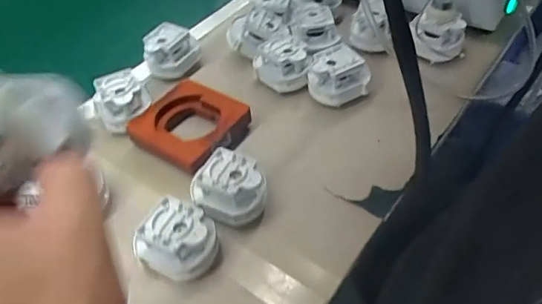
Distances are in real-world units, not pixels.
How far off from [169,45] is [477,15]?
37.8cm

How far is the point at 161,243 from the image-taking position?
0.384 meters

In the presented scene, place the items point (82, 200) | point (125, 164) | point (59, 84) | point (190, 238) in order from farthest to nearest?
point (125, 164)
point (190, 238)
point (59, 84)
point (82, 200)

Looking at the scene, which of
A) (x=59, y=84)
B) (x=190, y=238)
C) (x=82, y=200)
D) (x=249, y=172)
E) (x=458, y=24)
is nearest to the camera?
(x=82, y=200)

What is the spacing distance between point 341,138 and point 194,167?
0.162 metres

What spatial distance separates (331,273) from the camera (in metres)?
0.403

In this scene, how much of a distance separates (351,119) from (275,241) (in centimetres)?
17.3

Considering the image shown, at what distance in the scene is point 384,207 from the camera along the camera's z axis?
0.444 meters

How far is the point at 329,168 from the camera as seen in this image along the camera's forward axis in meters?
0.491

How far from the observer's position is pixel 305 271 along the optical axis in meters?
0.405

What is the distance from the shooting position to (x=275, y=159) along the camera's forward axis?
1.642ft

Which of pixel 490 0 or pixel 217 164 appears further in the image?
pixel 490 0

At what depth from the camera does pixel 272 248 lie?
1.398 ft

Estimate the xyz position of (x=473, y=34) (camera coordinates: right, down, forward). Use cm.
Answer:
(25.2, -14.6, 59.0)

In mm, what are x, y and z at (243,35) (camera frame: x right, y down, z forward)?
(-33, -141, 574)

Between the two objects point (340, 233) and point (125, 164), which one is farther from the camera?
point (125, 164)

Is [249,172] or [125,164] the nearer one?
[249,172]

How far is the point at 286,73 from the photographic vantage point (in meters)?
0.543

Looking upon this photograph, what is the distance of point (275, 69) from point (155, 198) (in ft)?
0.645

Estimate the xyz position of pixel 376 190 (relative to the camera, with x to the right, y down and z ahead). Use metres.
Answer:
(0.097, 0.036, 0.439)

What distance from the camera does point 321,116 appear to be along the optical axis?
21.00 inches

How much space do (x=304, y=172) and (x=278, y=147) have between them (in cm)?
4.3

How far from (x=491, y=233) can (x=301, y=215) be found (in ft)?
0.630
